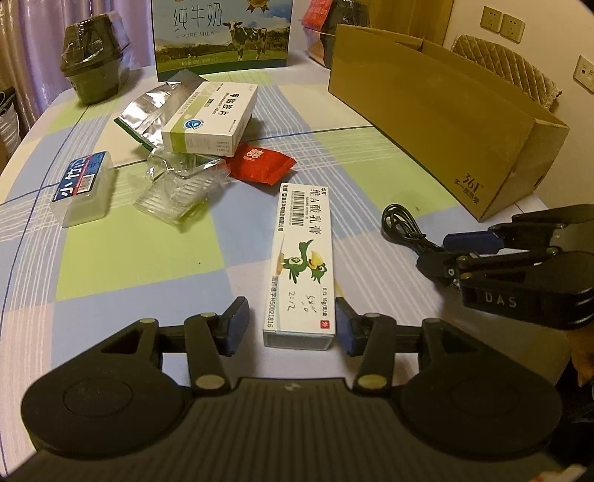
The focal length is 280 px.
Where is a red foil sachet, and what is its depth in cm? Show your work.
Position in the image: (262, 163)
Edge pixels: (228, 157), (287, 173)
Apparent size = √((287 − 228)² + (173 − 157)²) = 61 px
Actual size ≈ 5.9 cm
Depth = focal length × actual size ÷ apparent size = 280 × 5.9 ÷ 61 = 27.1 cm
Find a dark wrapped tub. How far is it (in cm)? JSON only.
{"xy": [93, 67], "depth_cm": 31.6}
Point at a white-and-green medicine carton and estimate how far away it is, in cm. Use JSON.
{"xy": [212, 119], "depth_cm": 23.7}
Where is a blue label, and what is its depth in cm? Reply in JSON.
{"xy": [84, 185], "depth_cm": 20.1}
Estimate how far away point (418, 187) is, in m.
0.280
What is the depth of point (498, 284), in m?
0.109
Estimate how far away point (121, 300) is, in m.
0.168
